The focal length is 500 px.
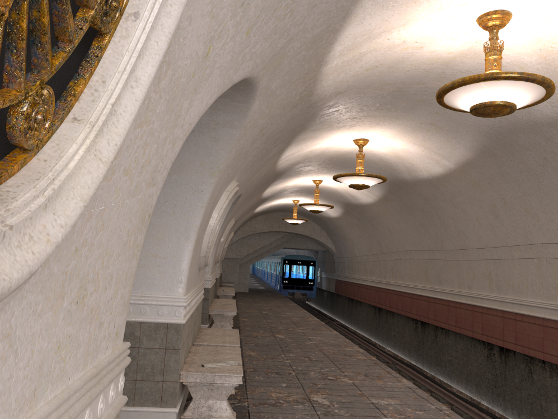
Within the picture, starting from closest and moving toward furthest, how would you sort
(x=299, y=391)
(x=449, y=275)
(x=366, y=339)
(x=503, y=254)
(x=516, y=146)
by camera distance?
(x=299, y=391), (x=516, y=146), (x=503, y=254), (x=449, y=275), (x=366, y=339)

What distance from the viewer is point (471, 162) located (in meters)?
8.49

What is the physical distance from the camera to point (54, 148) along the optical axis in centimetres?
87

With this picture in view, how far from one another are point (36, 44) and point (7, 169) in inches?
7.7

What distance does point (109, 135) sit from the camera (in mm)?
1002

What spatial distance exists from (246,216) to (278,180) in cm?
613

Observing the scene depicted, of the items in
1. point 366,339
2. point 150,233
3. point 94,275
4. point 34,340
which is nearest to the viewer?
point 34,340

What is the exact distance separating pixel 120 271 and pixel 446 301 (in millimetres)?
11215

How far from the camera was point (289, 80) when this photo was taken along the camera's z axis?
4.35 m

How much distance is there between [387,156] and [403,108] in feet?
9.40

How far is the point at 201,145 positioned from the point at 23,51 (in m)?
3.70

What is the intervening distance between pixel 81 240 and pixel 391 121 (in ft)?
24.3

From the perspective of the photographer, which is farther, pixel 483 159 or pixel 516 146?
pixel 483 159

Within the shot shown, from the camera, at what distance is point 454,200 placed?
33.4ft

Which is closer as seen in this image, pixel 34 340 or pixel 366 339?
pixel 34 340

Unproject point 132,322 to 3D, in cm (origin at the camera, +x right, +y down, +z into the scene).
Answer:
(-139, 108, 471)

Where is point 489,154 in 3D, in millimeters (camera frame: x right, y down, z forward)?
(3349, -866, 7892)

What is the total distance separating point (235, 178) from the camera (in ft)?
21.2

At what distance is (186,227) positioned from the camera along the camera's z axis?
189 inches

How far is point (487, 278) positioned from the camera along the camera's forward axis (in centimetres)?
996

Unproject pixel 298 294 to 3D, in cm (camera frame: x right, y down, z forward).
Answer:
(109, 489, 2844)

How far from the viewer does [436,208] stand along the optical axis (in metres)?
11.2

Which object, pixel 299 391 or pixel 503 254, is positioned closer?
pixel 299 391
